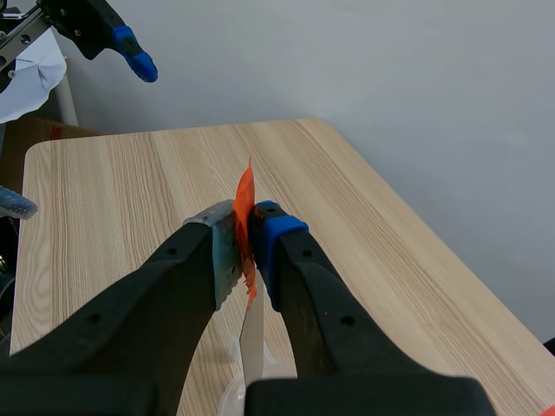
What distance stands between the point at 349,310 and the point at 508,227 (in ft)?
3.37

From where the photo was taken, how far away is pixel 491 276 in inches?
40.64

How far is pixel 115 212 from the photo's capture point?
49.5cm

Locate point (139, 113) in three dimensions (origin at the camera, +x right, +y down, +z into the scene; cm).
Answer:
(-37.2, -24.2, 87.5)

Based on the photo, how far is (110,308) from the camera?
6.5cm

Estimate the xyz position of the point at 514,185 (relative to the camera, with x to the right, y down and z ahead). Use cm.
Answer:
(56.7, -5.0, 82.0)

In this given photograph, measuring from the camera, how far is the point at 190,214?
20.39 inches

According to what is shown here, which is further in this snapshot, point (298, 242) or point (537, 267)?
point (537, 267)

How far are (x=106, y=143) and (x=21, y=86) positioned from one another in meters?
0.21

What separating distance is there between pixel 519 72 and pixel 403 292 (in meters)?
0.52

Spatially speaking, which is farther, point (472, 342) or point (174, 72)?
point (174, 72)

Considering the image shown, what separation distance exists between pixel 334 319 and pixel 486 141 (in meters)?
0.85

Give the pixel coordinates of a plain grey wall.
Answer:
[347, 60]

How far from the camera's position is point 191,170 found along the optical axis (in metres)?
0.59

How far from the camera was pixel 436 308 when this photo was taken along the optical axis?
0.47 m

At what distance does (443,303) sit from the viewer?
476mm

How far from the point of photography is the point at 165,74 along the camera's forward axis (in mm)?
795
